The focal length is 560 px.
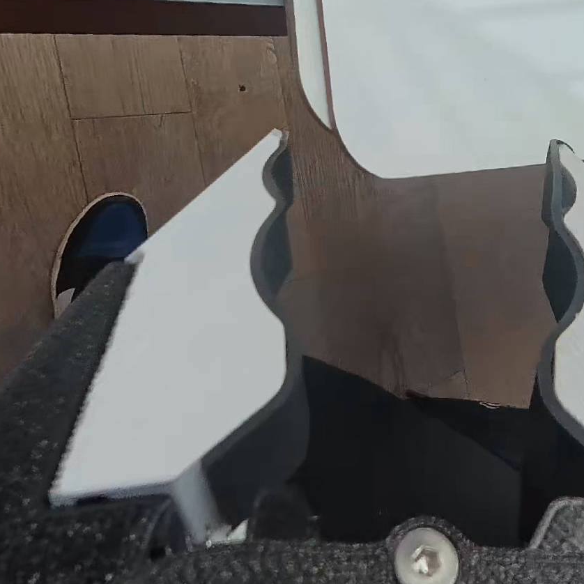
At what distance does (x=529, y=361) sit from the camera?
53.38 inches

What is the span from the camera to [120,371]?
0.084 m

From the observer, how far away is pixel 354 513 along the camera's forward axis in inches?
12.00

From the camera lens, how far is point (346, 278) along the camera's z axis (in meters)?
1.063

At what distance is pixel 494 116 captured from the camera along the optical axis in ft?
0.651

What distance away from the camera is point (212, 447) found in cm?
7.2

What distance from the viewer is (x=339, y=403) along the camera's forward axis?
0.371m

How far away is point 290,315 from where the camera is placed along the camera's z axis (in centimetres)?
101.2

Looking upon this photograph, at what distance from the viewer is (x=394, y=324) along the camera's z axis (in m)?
1.129
